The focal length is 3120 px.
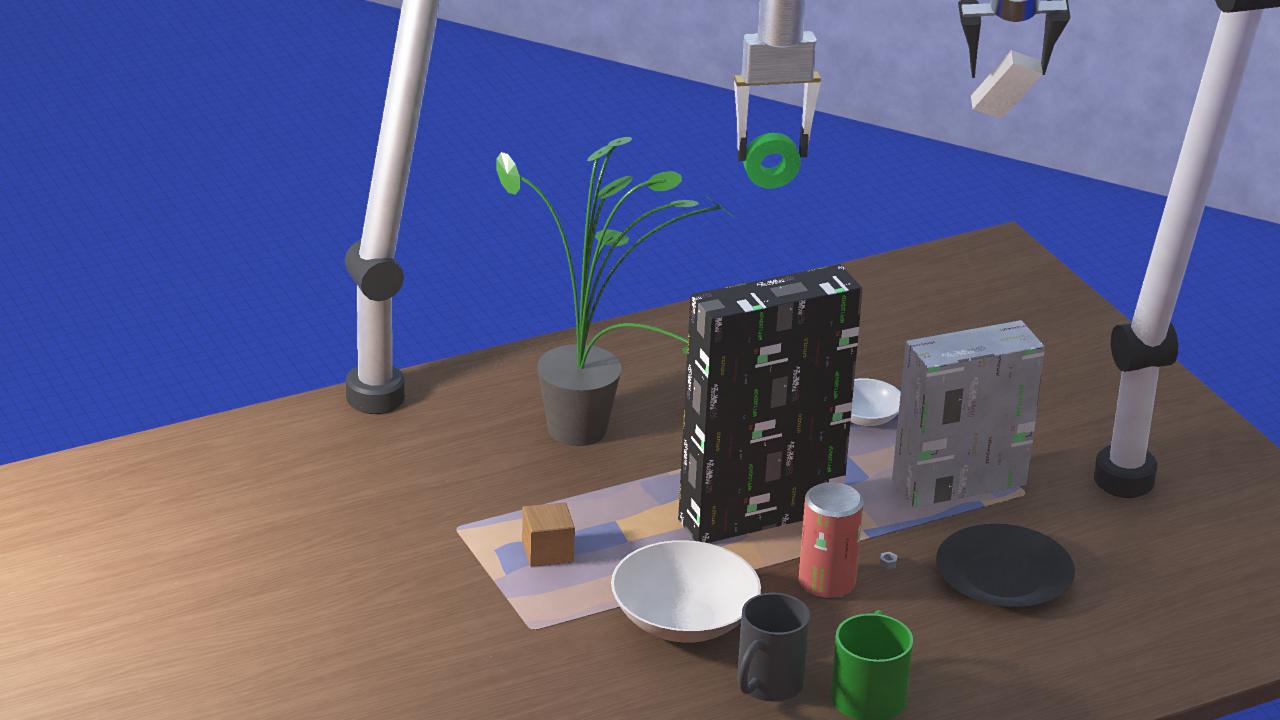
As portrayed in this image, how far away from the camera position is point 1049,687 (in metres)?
3.448

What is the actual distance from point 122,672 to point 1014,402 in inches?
42.75

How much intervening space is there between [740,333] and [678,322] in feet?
1.822

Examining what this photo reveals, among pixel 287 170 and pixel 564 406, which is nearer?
pixel 564 406

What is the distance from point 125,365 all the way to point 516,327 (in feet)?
2.318

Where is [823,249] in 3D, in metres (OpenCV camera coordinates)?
(0.350, -0.211, 5.959)

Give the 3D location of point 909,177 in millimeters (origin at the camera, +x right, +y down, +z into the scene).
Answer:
(535, -363, 6206)

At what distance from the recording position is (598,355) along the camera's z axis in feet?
12.497

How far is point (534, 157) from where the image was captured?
6.216 metres

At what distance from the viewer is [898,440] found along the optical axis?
3731 mm

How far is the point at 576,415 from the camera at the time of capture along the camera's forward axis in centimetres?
377.1

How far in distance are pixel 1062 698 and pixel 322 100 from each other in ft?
10.757

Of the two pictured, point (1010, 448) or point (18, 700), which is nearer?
point (18, 700)

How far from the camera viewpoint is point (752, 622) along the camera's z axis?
342.8cm

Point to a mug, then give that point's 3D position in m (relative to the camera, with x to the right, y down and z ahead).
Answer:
(871, 667), at (0.248, 0.329, 3.346)

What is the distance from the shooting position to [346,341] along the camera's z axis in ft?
18.452

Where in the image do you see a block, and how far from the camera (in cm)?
[1006,84], 396.1 cm

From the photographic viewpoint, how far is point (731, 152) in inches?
246.62

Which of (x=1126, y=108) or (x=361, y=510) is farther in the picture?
(x=1126, y=108)
